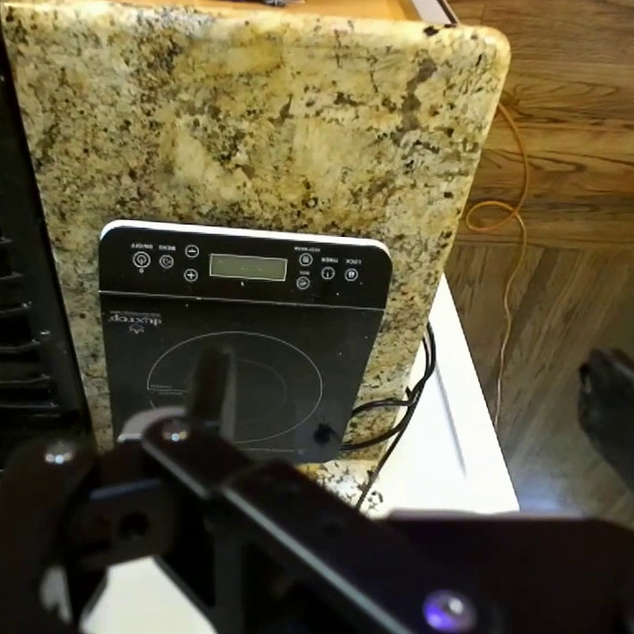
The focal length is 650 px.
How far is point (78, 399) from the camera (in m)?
0.840
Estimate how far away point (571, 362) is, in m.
2.369
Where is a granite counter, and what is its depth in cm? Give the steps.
Pixel: (253, 124)
Opposite edges: (47, 224), (481, 152)
Span in pixels = sqrt((481 - 47)^2 + (224 - 152)^2) = 440 px
Real span ≈ 43.8 cm
Distance from the camera = focal length * real span / span in pixels = 650 * 43.8 / 440 = 64.7 cm
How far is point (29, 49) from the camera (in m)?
0.538
